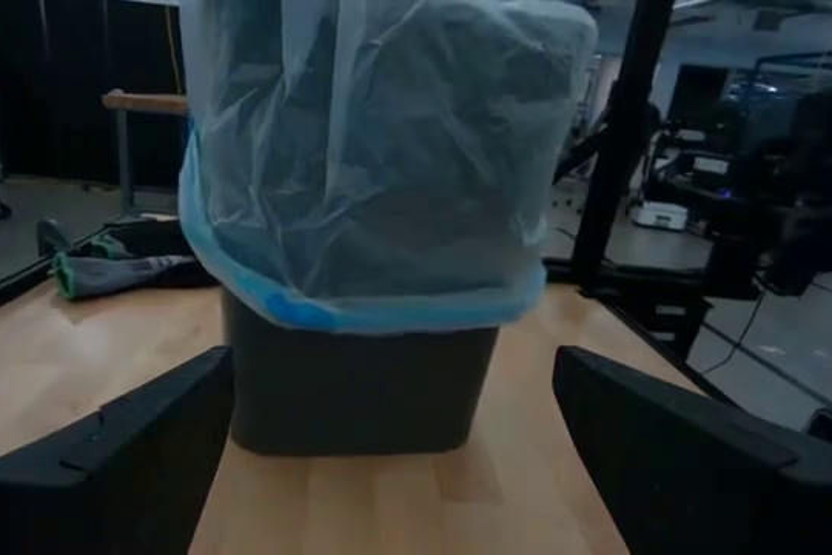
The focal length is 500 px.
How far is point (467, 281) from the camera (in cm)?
28.4
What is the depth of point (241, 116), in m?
0.255
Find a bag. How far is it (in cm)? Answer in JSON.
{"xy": [382, 107], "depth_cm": 23.9}
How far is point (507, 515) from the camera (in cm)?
32.5
